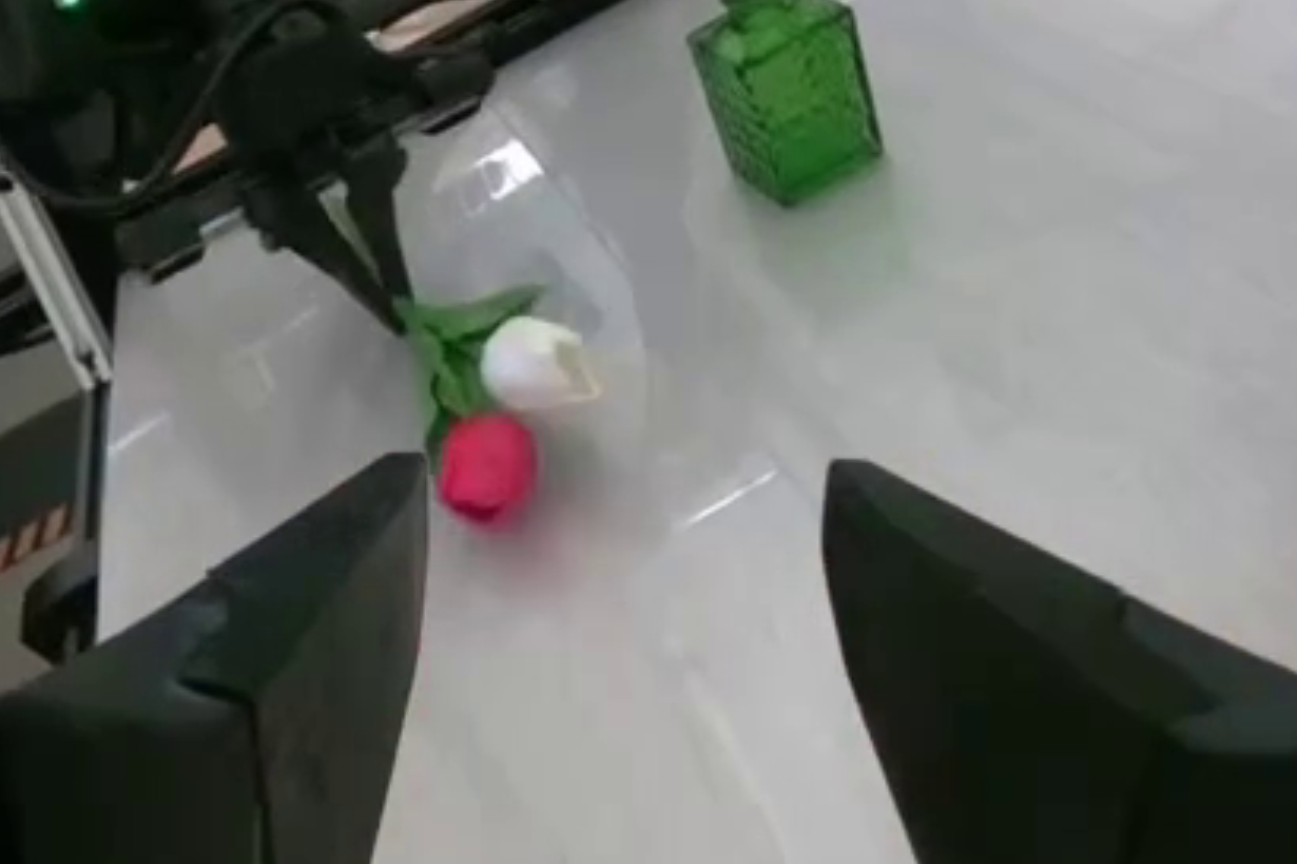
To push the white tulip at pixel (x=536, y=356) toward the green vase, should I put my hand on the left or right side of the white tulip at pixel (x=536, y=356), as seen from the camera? Left.
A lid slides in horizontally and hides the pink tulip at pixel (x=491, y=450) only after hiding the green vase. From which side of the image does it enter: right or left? Right.
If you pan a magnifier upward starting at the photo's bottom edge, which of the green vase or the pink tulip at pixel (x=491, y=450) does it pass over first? The pink tulip.
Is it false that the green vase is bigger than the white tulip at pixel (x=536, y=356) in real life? No.
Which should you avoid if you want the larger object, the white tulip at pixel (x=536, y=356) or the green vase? The white tulip.
